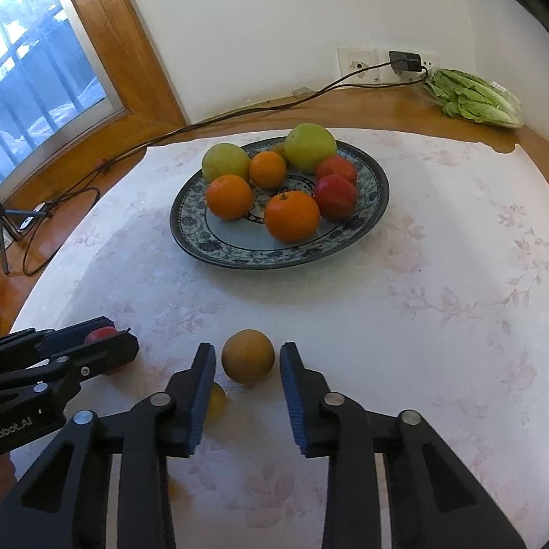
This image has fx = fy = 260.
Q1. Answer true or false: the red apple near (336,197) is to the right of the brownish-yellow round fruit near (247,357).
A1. true

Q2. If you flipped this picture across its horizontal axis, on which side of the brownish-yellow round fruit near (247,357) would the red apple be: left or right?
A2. right

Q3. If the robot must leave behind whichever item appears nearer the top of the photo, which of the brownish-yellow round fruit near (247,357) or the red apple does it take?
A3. the brownish-yellow round fruit

